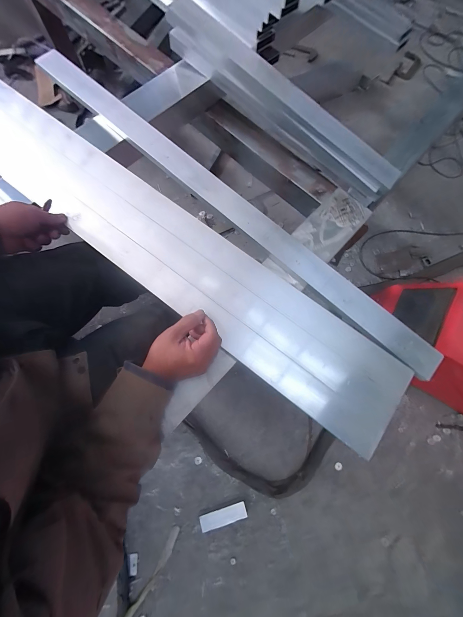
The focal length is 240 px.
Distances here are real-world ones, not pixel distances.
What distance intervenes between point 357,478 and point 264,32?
4.700 ft

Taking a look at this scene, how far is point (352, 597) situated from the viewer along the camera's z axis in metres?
0.821

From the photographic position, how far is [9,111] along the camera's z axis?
58.0 cm

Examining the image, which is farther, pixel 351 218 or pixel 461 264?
pixel 461 264

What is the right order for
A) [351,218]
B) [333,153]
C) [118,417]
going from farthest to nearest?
[333,153]
[351,218]
[118,417]

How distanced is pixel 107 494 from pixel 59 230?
48.0 centimetres

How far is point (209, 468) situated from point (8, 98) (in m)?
1.235

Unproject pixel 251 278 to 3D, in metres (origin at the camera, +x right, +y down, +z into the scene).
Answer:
(0.041, -0.060, 0.476)

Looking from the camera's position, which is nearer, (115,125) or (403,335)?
(403,335)

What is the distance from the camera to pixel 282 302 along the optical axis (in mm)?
467

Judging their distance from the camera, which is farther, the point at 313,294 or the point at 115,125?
the point at 115,125

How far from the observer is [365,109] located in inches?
61.26

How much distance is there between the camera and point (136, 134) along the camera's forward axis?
0.585m

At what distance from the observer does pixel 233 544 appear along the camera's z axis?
0.842 m

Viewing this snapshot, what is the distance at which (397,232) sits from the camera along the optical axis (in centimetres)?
120.9

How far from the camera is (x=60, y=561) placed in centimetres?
19.9

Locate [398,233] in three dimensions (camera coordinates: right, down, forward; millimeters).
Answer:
(846, -383, 1210)

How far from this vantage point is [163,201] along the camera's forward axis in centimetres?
51.9

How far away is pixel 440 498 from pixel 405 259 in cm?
99.4

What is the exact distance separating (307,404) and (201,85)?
33.39 inches

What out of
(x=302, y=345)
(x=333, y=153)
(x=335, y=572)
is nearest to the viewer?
(x=302, y=345)

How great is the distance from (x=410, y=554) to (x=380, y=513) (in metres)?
0.160

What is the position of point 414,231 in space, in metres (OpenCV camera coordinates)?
(0.932, -0.393, 1.219)
